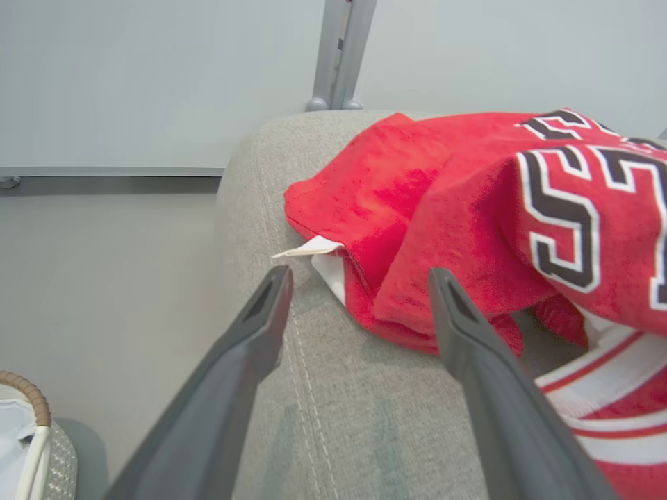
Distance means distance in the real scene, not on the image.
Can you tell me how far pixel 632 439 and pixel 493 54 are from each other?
2.243ft

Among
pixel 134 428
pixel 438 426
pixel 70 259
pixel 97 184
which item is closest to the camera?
pixel 438 426

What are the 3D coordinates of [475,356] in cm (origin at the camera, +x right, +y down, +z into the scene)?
(3.2, 2.4, 7.5)

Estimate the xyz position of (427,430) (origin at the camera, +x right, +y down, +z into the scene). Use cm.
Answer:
(4.5, 8.7, 16.1)

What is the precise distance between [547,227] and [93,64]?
0.629 metres

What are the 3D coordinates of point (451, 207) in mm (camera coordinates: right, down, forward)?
(47, -17, 133)

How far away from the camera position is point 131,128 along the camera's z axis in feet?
1.899

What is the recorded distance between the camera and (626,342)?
0.136m

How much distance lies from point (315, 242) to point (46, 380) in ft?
1.571

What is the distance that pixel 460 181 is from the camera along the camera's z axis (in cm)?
13.2

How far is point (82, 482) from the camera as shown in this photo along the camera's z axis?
0.384m

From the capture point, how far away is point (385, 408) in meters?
0.169

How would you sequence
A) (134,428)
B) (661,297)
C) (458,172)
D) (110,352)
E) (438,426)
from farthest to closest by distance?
(110,352) → (134,428) → (438,426) → (458,172) → (661,297)

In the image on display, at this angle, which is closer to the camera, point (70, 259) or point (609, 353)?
point (609, 353)

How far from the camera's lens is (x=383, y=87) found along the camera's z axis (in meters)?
0.625

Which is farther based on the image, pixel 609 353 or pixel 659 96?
pixel 659 96

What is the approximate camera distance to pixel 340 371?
0.184 metres

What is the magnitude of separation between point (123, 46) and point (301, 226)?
0.482 meters

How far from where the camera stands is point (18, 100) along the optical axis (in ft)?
1.662

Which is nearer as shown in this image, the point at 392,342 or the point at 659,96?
the point at 392,342

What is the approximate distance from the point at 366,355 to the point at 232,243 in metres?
0.161

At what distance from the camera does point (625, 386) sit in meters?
0.132

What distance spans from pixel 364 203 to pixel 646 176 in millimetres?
121
